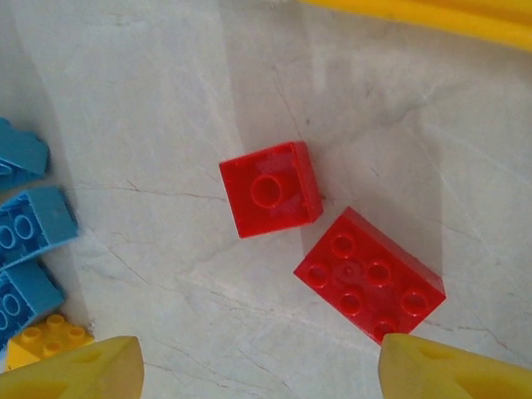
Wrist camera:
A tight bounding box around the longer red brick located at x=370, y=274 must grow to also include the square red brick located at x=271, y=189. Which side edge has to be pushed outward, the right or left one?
left
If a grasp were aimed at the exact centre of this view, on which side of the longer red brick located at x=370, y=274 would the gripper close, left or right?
left
